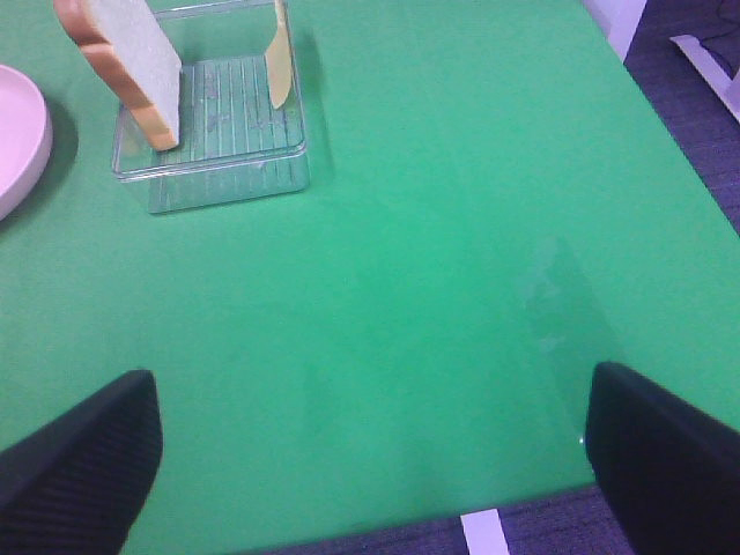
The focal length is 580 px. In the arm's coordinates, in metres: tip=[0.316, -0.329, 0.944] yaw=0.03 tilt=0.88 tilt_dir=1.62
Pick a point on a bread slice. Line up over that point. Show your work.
Bread slice: pixel (117, 34)
Spot straight below the gripper: (367, 513)
Offset right in the image ≈ -0.167 m
Offset up in the image ≈ 0.290 m
Image right, in the arm's axes = (cos(yaw), sin(yaw)) = (cos(0.03), sin(0.03)) = (1.000, 0.030)
Image up, in the arm's axes = (-sin(yaw), cos(yaw)) = (-0.030, 1.000)
Move = offset right · image right + offset up · image up = -0.167 · (1.000, 0.030) + 0.290 · (-0.030, 1.000) = (-0.176, 0.285) m
Target = tip + move = (0.316, -0.329) + (-0.176, 0.285) = (0.140, -0.044) m
Length of the move = √((-0.176)² + 0.285²) = 0.335 m
Lined up before the move (within 0.02 m)? 0.335 ≥ 0.02, so no
